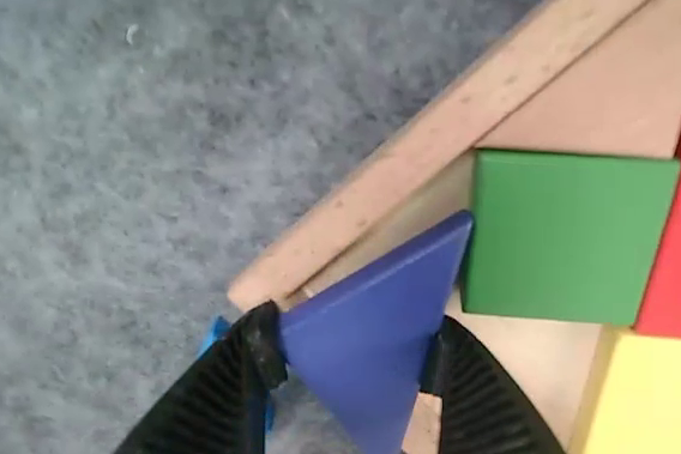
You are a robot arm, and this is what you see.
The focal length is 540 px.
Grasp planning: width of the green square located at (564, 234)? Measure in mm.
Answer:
37 millimetres
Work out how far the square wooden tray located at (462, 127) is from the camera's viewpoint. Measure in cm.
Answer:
10.1 centimetres
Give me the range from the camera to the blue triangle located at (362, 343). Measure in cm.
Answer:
11.5 centimetres
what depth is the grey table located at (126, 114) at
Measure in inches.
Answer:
4.5 inches
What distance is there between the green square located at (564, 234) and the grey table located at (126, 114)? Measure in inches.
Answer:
3.7 inches
